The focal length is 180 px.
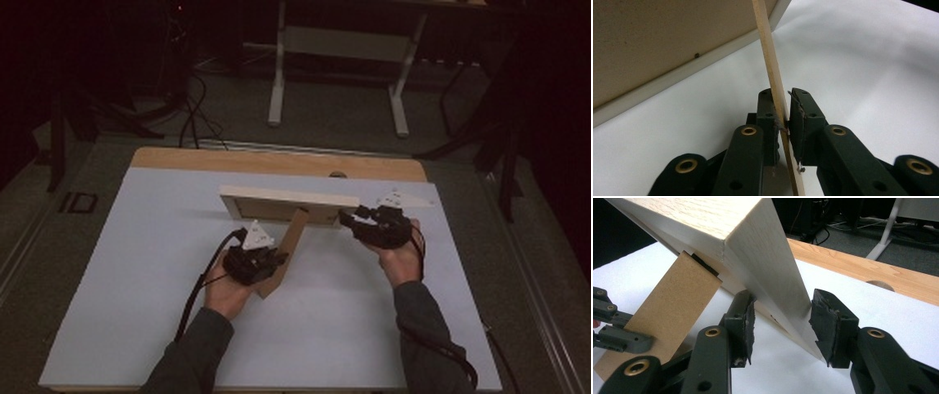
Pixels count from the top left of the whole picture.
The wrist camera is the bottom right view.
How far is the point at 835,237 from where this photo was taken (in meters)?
1.554

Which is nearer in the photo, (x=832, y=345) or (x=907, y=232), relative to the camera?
(x=832, y=345)

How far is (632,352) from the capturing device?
0.162 meters

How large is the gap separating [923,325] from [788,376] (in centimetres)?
18.2

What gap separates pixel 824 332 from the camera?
0.085m

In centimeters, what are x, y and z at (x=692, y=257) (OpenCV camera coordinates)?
(-6.2, -3.3, 15.1)

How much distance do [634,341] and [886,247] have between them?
1.653 m

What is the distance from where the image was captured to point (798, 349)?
218 millimetres

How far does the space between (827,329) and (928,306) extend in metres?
0.252

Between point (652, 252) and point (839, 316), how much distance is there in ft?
1.710

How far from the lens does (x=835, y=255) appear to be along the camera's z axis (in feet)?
1.260

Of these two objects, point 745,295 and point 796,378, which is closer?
point 745,295

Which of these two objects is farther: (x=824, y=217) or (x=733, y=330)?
(x=824, y=217)

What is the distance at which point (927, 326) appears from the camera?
220 millimetres

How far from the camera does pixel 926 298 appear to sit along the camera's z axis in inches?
10.74

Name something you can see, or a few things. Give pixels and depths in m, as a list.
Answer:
- leg (674, 304): 0.165 m

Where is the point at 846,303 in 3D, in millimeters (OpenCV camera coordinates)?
(121, 10, 263)

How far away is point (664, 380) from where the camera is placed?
6.0 centimetres
